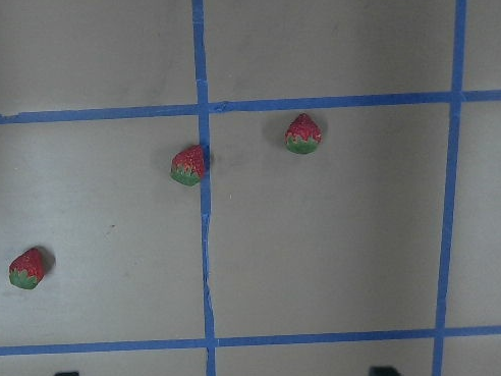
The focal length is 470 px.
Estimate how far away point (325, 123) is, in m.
0.446
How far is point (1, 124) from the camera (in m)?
0.446
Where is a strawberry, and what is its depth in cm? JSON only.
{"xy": [26, 270], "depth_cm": 44.5}
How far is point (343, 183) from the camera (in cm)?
45.8
